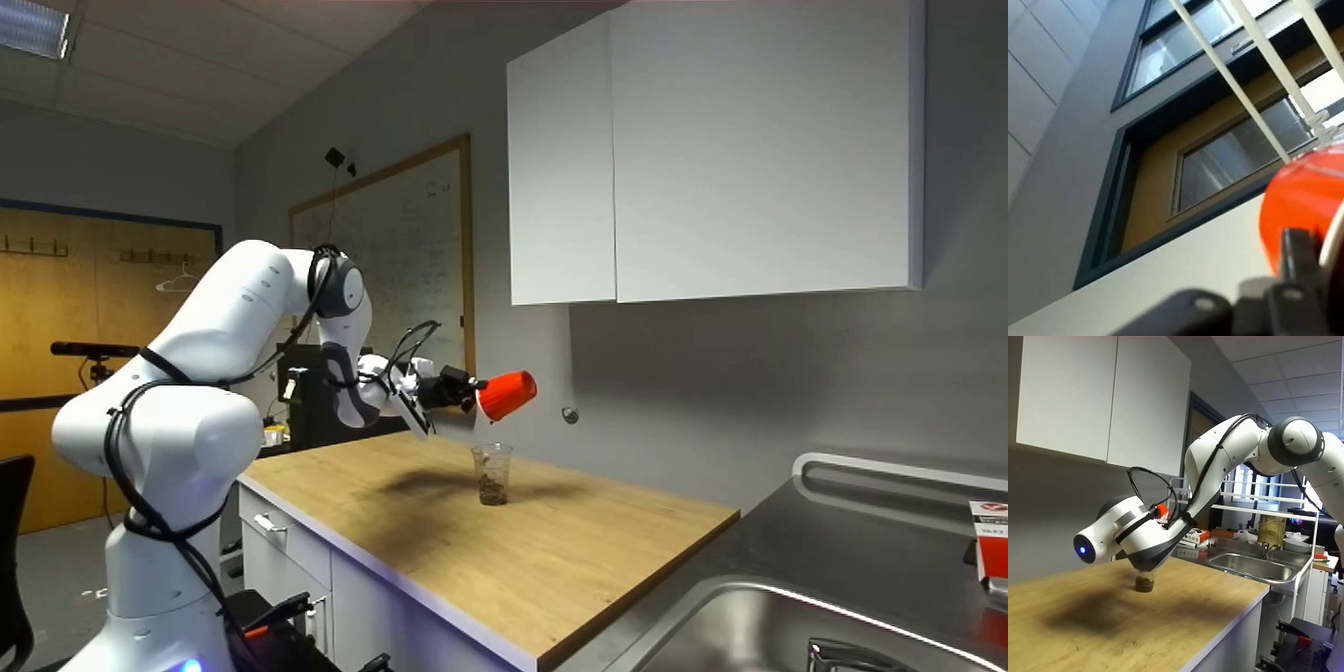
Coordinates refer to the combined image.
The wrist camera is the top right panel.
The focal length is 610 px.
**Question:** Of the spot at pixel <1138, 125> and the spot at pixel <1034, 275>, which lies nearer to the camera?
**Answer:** spot at pixel <1034, 275>

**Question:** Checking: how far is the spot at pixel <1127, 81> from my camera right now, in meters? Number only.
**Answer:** 4.00

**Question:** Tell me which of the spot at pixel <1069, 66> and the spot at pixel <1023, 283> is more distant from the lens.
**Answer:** spot at pixel <1069, 66>

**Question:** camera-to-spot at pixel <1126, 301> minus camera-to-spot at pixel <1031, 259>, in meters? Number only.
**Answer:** -1.66

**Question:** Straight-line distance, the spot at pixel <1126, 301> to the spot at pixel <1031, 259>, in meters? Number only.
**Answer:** 1.76

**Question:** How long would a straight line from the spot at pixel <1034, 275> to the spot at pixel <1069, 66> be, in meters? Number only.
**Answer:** 2.23

